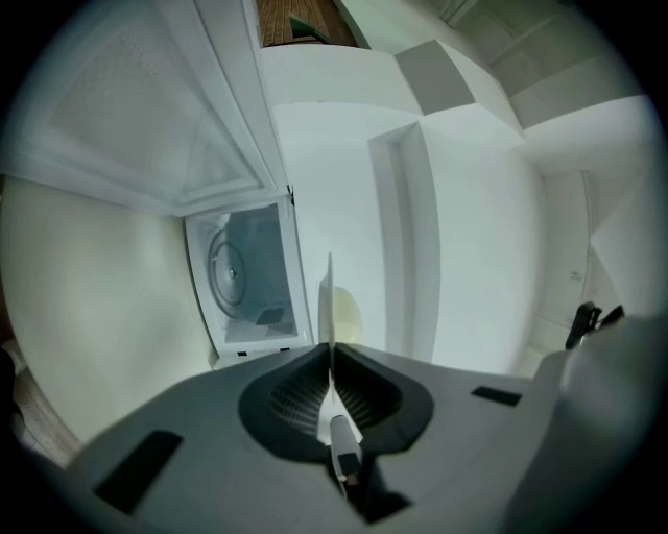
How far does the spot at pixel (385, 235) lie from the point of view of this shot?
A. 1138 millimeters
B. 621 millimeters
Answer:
B.
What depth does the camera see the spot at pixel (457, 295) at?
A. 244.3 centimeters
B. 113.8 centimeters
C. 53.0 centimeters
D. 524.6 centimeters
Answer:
C.
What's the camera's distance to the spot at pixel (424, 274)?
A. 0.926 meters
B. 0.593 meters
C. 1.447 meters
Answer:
B.
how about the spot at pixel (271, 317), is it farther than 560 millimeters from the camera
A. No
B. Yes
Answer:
A.
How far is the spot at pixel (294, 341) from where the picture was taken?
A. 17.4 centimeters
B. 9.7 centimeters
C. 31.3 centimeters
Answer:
C.
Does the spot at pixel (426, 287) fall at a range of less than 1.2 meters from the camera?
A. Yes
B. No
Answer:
A.
